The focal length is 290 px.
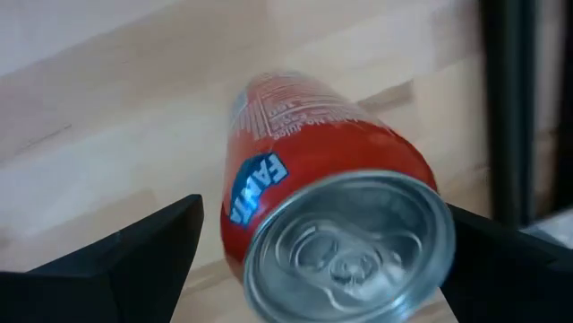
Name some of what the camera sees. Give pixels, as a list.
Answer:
- can [333,222]

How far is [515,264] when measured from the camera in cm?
6.3

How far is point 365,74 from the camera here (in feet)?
0.624

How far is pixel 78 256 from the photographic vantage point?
6.3 centimetres

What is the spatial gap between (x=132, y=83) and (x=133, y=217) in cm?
9.5

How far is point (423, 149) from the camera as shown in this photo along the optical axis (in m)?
0.219

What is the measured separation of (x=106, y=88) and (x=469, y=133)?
0.251 meters

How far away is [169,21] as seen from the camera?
6.36 inches

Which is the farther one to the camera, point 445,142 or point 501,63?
point 445,142

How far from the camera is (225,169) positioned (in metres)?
0.203

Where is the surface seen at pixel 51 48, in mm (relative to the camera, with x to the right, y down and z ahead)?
(-129, -63, 159)

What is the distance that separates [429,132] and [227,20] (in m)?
0.159

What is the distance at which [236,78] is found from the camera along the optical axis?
17.9cm

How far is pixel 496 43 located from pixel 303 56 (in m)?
0.124

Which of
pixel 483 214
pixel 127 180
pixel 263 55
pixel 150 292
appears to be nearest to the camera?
pixel 150 292

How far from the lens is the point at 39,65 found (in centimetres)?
16.1

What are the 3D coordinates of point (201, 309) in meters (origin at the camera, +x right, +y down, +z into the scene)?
(-0.071, 0.124, 0.247)

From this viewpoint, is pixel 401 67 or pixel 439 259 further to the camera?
pixel 401 67
